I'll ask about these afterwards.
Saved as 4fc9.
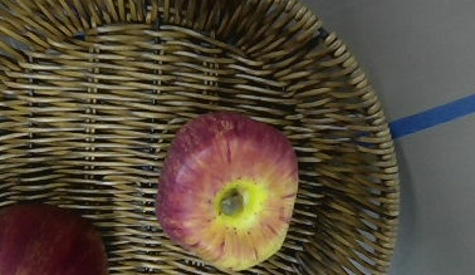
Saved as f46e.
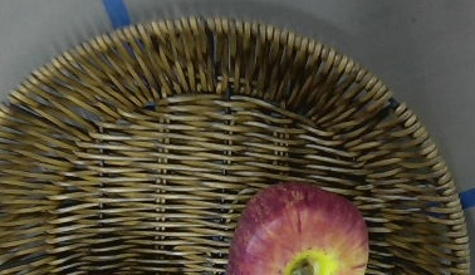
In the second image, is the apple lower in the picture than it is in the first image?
yes
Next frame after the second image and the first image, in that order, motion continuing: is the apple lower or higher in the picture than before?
higher
